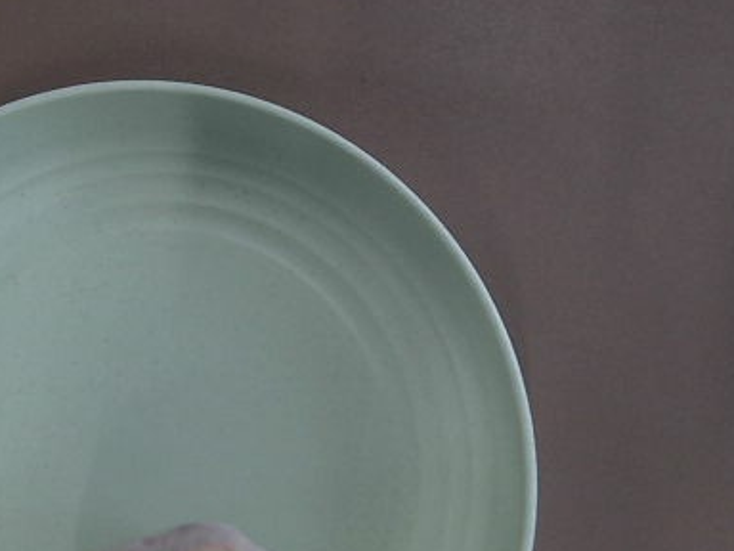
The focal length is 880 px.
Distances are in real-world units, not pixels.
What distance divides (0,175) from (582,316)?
0.182 meters

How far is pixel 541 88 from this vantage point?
277 mm

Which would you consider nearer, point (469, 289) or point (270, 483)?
point (469, 289)

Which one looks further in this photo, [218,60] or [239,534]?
[218,60]

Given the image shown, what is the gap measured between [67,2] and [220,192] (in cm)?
8.3

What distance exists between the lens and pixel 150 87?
0.251m

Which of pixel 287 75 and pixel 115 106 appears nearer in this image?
pixel 115 106

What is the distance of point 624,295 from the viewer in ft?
0.895

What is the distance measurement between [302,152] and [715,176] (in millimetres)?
127

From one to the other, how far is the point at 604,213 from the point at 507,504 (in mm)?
94

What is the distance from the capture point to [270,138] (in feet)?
0.843

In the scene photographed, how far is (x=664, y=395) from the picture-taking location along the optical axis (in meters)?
0.271

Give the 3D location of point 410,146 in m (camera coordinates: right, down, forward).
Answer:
(0.013, -0.041, 0.278)

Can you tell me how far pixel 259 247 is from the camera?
0.272m

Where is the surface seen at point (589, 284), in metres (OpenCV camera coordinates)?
(0.069, 0.003, 0.273)

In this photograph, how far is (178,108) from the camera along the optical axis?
0.839 feet

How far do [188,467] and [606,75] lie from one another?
0.177m

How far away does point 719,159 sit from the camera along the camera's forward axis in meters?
0.273

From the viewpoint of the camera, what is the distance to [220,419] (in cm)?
27.1

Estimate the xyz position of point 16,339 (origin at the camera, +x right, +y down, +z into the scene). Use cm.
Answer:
(-11.0, 2.0, 27.5)

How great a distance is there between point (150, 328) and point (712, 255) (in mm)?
175
